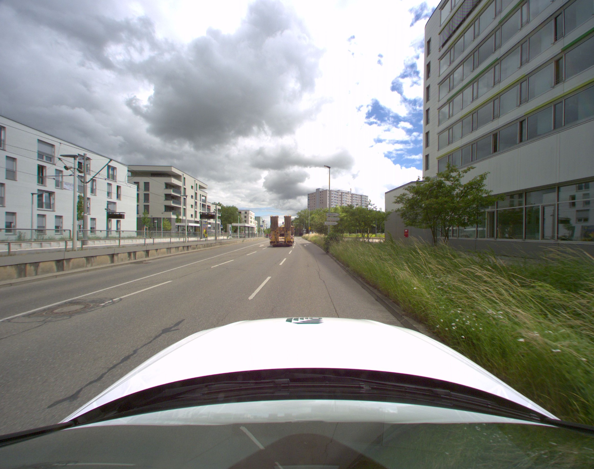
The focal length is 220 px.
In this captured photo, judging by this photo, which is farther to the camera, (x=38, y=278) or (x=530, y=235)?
(x=530, y=235)

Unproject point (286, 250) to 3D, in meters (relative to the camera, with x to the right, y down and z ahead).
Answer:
(-1.33, 1.55, 19.72)

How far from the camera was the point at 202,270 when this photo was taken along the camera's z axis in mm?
9608

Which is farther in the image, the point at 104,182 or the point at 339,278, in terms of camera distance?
the point at 104,182

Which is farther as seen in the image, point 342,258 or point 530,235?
point 530,235

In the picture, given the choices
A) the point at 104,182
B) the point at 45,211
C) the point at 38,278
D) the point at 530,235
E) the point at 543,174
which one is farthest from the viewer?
the point at 104,182

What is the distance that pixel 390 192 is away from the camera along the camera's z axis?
2454 cm

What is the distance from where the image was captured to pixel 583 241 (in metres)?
9.48

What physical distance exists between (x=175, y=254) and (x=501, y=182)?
21225 millimetres

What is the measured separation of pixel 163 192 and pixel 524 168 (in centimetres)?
6437

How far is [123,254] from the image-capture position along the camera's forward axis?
11.8m

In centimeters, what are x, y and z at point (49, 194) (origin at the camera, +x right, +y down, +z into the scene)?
(-3255, -492, 2875)

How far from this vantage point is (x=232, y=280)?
743 centimetres

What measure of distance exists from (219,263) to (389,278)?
923cm

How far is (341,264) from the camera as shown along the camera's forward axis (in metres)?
9.97

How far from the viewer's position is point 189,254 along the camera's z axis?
1729 centimetres

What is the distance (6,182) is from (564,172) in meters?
45.8

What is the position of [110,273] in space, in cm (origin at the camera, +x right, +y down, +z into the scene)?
(-779, 164, 907)

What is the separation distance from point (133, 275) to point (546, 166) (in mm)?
18560

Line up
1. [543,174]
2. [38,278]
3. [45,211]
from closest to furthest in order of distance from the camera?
[38,278], [543,174], [45,211]

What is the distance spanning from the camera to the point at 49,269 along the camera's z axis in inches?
325

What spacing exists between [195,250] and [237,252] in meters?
3.74

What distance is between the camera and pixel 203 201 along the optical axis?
7617 cm
